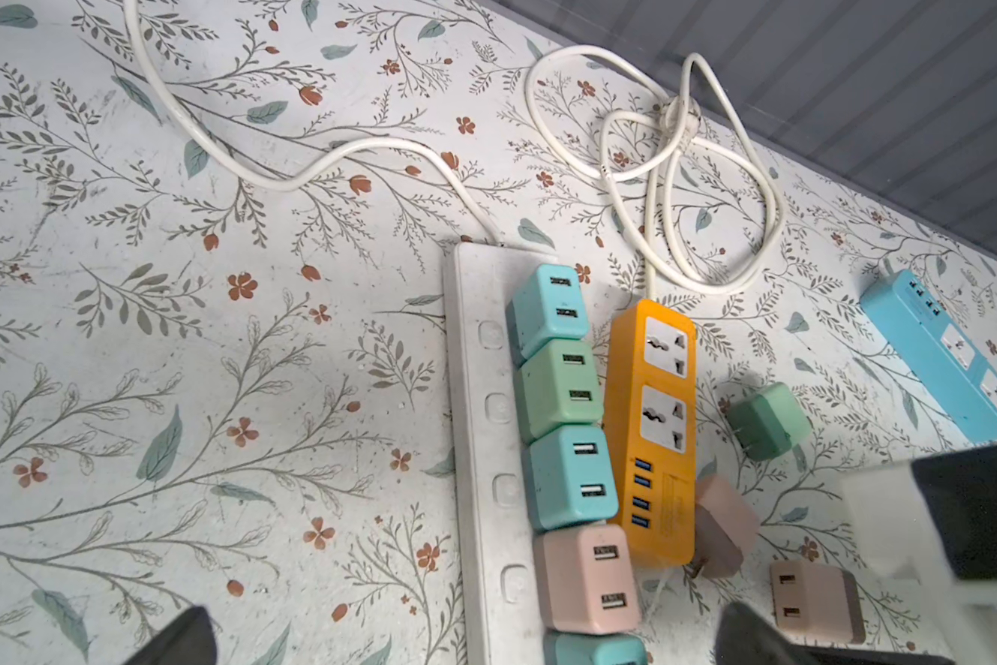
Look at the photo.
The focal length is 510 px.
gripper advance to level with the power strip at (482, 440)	159 mm.
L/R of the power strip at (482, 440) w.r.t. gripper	Right.
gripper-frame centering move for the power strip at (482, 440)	11 mm to the right; 79 mm down.
